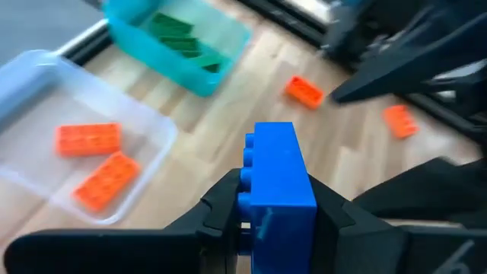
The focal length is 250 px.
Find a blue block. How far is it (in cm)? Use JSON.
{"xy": [283, 202], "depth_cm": 7.2}
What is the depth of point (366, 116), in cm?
48.3
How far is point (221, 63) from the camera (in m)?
0.410
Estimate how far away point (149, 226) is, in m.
0.287
